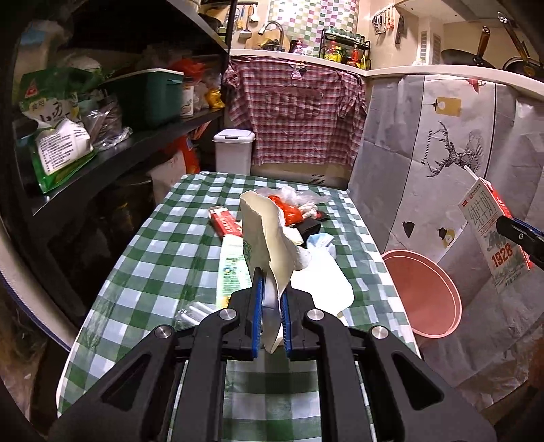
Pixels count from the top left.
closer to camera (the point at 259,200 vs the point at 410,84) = point at 259,200
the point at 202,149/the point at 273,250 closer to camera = point at 273,250
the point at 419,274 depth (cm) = 44
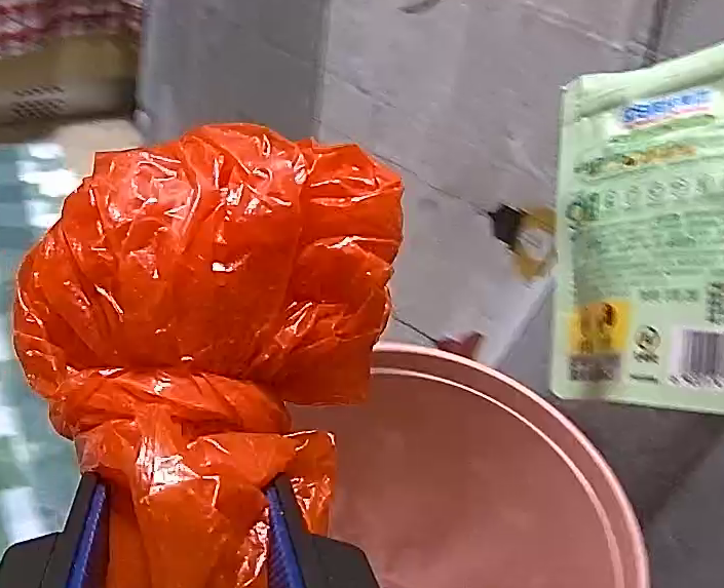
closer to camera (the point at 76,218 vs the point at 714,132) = point at 76,218
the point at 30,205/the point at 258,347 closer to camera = point at 258,347
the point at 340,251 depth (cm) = 12
